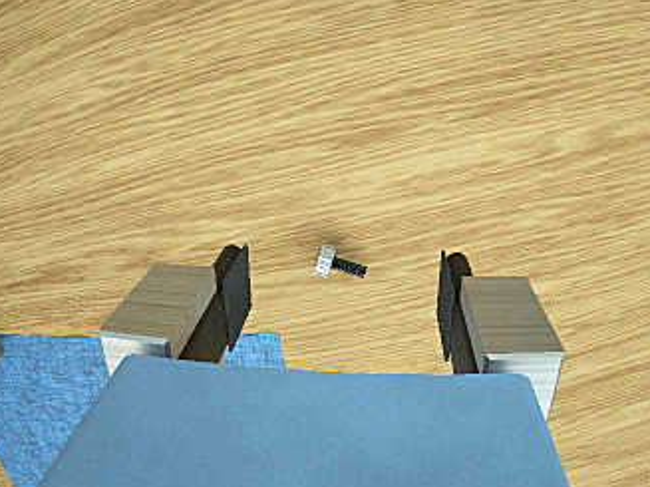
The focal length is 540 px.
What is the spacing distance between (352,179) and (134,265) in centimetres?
15.1

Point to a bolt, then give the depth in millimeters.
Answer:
(334, 263), 311 millimeters

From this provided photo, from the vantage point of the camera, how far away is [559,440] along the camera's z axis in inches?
14.84

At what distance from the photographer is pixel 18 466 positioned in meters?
0.439

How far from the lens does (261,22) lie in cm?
27.0

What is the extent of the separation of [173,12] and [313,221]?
0.143 metres

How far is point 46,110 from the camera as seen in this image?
0.298 metres

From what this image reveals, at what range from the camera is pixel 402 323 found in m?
0.339

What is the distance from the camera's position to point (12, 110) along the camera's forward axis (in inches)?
11.79

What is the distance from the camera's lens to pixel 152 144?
0.992 feet

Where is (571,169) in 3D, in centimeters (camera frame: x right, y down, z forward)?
(14.3, -4.1, 29.1)

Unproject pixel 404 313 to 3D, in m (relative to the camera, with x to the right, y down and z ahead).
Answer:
(0.049, 0.044, 0.336)

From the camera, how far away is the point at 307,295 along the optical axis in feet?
1.099
